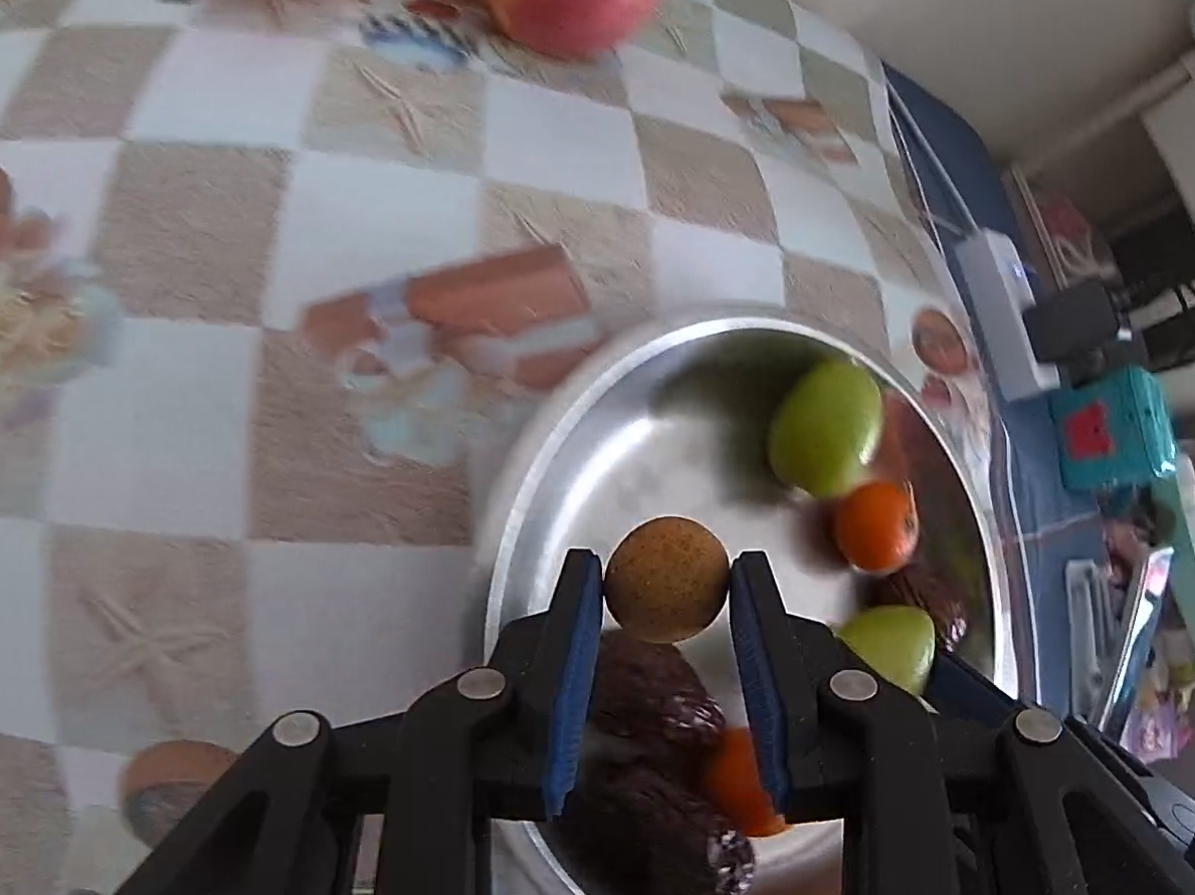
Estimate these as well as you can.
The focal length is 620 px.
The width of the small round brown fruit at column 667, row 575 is 1.0 inches.
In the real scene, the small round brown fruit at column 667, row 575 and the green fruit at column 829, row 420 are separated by 4.7 inches, point to point.
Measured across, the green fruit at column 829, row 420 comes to 1.5 inches.
